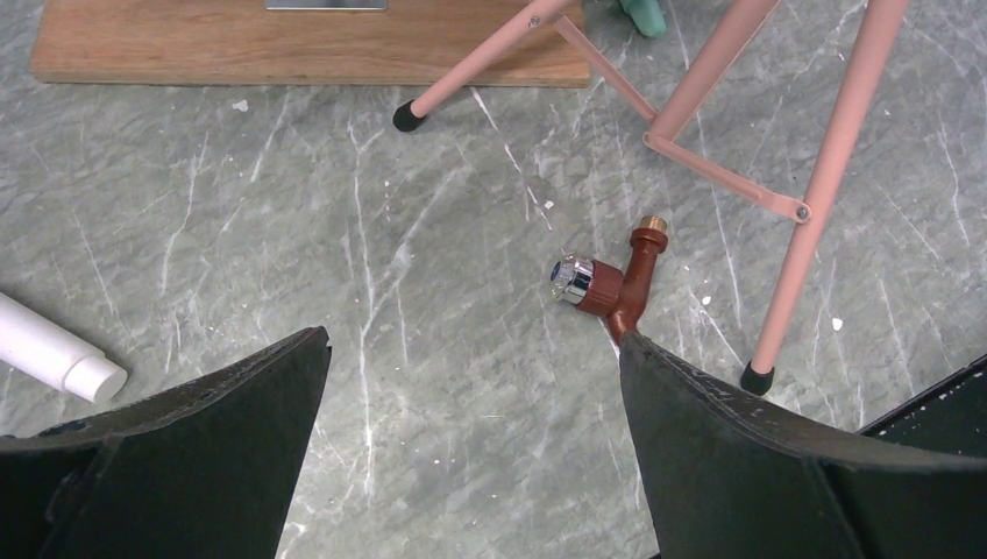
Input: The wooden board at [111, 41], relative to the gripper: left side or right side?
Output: left
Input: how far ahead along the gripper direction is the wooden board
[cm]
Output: 31.3 cm
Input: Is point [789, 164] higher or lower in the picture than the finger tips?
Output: higher
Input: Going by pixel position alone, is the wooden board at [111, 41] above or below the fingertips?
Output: above
